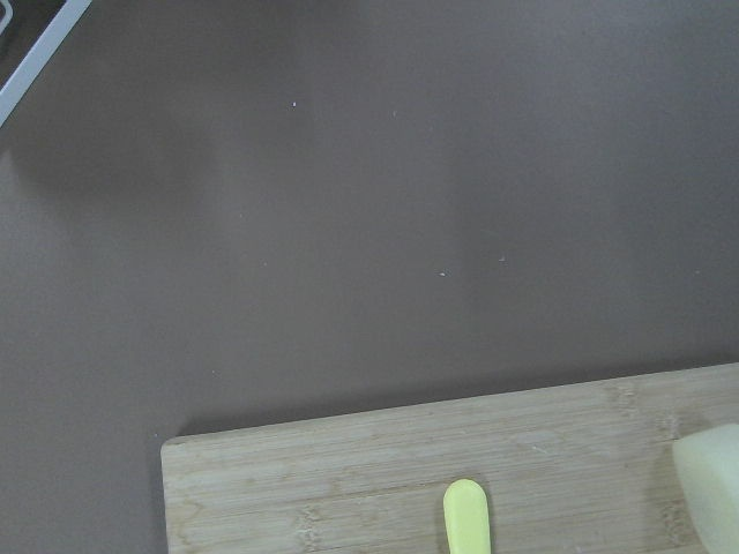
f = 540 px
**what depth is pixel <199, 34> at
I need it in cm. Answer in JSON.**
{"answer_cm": 32.7}

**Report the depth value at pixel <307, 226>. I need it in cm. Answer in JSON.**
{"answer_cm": 31.1}

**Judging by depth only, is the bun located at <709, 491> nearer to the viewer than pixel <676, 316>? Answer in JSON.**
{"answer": true}

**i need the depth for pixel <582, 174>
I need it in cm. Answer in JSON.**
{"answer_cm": 31.8}

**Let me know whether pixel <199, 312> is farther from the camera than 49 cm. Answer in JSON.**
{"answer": false}

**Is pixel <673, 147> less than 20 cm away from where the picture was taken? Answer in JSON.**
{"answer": false}

